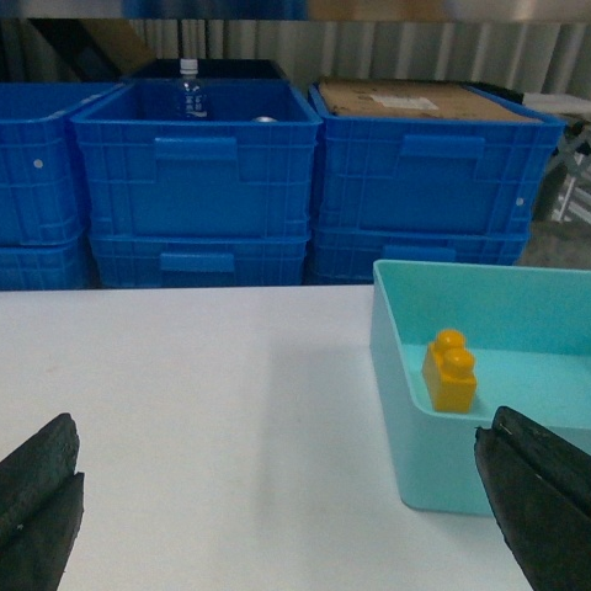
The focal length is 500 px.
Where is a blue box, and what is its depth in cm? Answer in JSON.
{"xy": [228, 175], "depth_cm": 65.5}
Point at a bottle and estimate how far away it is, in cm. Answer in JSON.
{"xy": [193, 101], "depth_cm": 90.2}
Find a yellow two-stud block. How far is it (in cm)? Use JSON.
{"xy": [447, 368], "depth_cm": 45.4}
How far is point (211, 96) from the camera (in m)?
0.970
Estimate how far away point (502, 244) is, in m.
0.728
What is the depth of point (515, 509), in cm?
9.2
